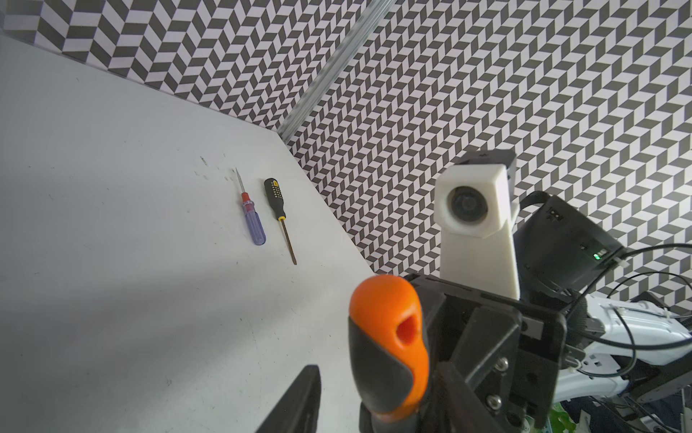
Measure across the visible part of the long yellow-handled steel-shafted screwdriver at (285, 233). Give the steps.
Actual span: about 18.5 cm
Opposite edges: (269, 178), (294, 264)
Apparent span = sqrt((294 - 269)^2 + (264 - 178)^2) = 90 px
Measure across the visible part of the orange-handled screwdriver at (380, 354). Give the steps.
Actual span: about 2.5 cm
Opposite edges: (350, 358), (426, 349)
Apparent span = sqrt((426 - 350)^2 + (358 - 349)^2) = 77 px
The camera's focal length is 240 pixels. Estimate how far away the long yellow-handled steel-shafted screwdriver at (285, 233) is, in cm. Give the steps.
Depth = focal length * actual span / apparent span = 240 * 18.5 / 90 = 49.3 cm
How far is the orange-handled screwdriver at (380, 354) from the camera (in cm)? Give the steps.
Depth = focal length * actual span / apparent span = 240 * 2.5 / 77 = 7.8 cm
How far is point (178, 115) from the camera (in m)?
0.466
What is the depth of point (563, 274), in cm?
18.3
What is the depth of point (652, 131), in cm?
51.8
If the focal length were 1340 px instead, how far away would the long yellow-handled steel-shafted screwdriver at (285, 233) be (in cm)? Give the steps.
Depth = focal length * actual span / apparent span = 1340 * 18.5 / 90 = 275.4 cm
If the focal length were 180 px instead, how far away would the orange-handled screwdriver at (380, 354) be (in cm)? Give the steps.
Depth = focal length * actual span / apparent span = 180 * 2.5 / 77 = 5.8 cm
